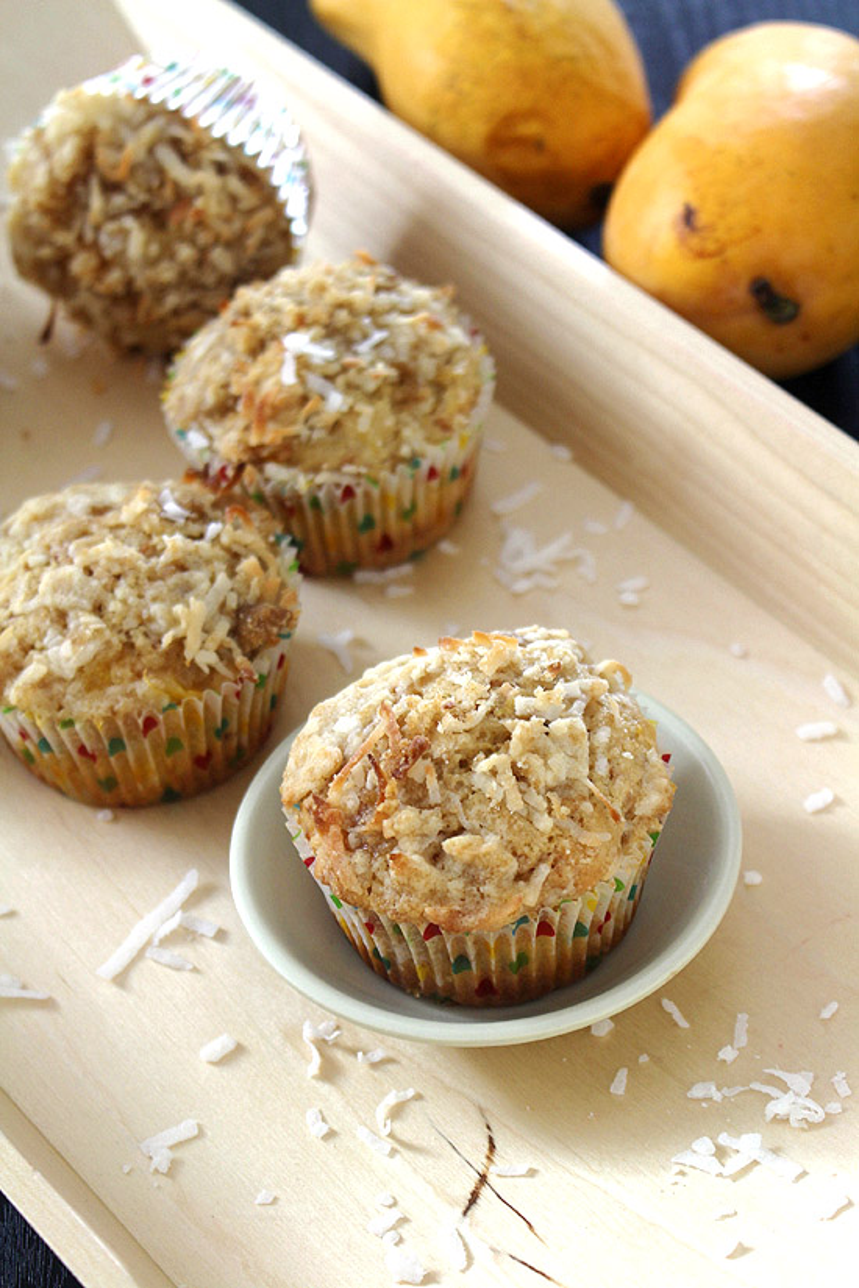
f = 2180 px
### How far is the colorful paper muffin wrapper at (492, 951) to the white ceramic dish at (572, 1007)? Give it in cm. A rough figure will do. Number only.
2

### What's the depth to the white ceramic dish at (572, 1007)? Give it in cm. A rough figure will do. Number only.
38

### Please tell me the depth of the colorful paper muffin wrapper at (492, 951) as seen from the camera. Give it in cm. A rough figure will do. Number only.
39

### Would you say pixel (577, 879) sits under 70 cm away from the camera? Write 1 for yes and 0 for no.
1

### When you look at this photo, can you tell me which of the two, the shredded coconut flake at (149, 928) or pixel (484, 581), is positioned farther away from the camera that took it?
pixel (484, 581)

### How far are the shredded coconut flake at (149, 928) and the muffin at (481, 814) from each other? Give it in cm. A rough figure will do. Number only.
9

